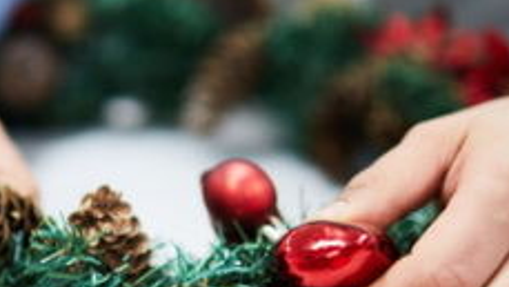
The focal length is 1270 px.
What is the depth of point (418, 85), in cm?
61.0
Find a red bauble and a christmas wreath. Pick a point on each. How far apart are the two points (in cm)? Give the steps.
Red bauble: at (332, 256), depth ~ 40.5 cm
Christmas wreath: at (98, 263), depth ~ 42.8 cm
Gap across the image ~ 7.4 cm
Depth gap = 42.8 - 40.5 = 2.3 cm
Straight-line distance = sqrt(gap across the image**2 + depth gap**2) = sqrt(7.4**2 + 2.3**2) = 7.7 cm
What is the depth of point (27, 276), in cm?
43.5
